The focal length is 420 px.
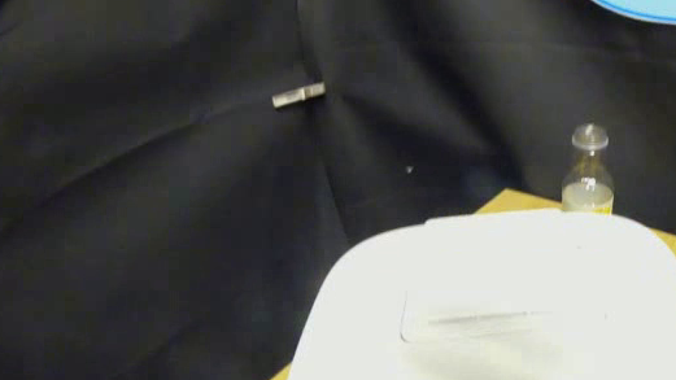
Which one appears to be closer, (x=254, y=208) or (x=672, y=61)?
(x=672, y=61)

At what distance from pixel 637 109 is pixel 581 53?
0.12 metres

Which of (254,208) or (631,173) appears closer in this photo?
(631,173)

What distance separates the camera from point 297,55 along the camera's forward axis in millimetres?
838

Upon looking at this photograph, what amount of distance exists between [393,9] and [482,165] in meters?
0.39

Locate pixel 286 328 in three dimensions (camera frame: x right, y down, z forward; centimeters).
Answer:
(-14.2, 35.5, 94.5)

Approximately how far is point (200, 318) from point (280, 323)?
0.668 ft

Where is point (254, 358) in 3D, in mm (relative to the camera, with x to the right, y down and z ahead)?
(-229, 422, 914)

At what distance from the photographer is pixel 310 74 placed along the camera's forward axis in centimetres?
86.0

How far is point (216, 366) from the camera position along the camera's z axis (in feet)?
2.84

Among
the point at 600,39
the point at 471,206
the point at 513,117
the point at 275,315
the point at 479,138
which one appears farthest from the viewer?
the point at 275,315

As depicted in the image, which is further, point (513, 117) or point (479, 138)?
point (479, 138)

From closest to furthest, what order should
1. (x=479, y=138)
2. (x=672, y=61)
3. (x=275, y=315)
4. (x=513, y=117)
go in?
1. (x=672, y=61)
2. (x=513, y=117)
3. (x=479, y=138)
4. (x=275, y=315)

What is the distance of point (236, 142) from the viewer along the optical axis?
0.82 m

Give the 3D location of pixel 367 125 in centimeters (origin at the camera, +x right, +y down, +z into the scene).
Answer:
(5.5, -15.2, 86.6)

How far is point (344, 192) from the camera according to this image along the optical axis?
936 millimetres

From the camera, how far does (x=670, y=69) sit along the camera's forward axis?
40.2cm

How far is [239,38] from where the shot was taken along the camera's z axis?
2.528 feet

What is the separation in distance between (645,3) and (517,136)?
12.70 inches

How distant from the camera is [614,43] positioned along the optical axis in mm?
455

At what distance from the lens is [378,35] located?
0.77m

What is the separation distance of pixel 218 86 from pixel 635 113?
721mm

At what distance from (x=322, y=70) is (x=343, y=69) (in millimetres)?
44
